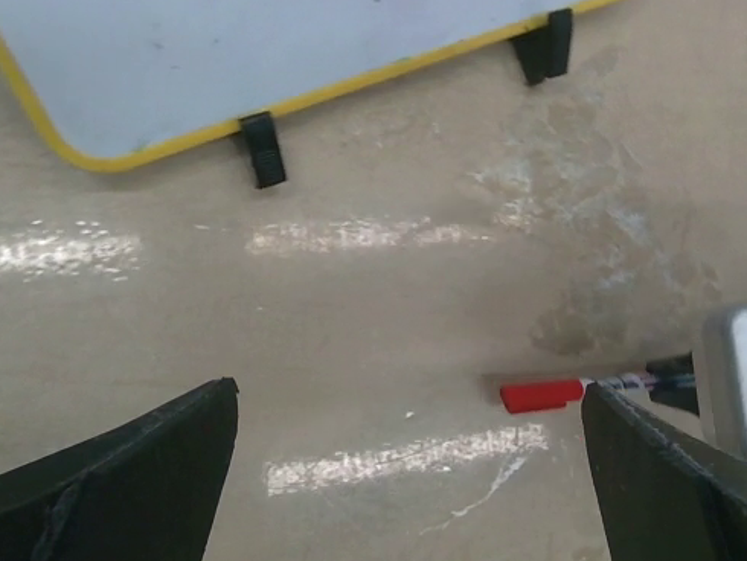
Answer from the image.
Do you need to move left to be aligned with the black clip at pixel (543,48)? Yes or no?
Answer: no
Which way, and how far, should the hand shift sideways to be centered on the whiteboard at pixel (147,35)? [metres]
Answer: left: 0.095
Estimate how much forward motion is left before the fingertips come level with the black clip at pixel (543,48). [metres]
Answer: 0.201
